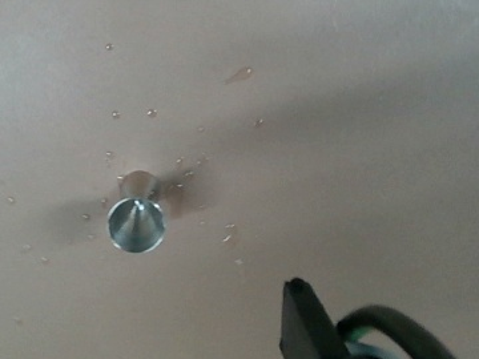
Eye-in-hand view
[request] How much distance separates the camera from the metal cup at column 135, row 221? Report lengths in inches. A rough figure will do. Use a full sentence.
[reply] Along the camera's viewing axis, the metal cup at column 135, row 221 is 17 inches out.
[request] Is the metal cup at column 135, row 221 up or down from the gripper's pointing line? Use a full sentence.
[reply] In the end effector's frame, pointing straight at the metal cup at column 135, row 221 requires the gripper to move down.
